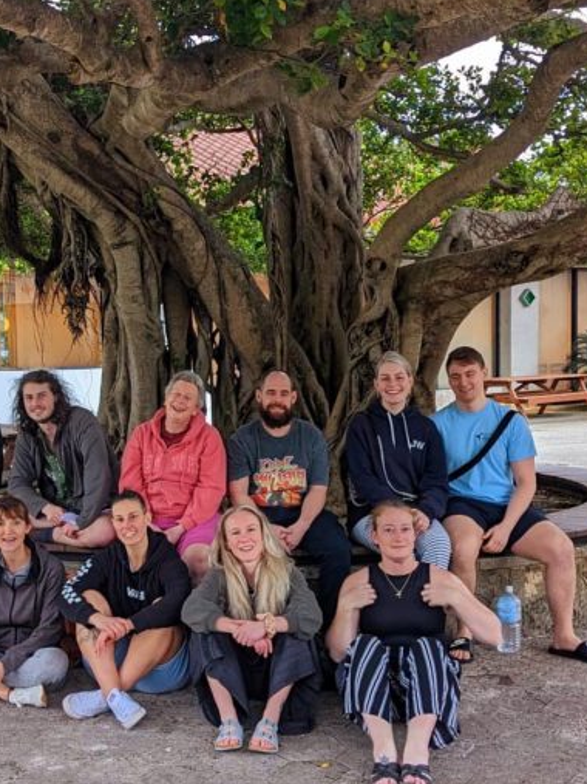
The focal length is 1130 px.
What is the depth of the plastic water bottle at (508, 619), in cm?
510.5
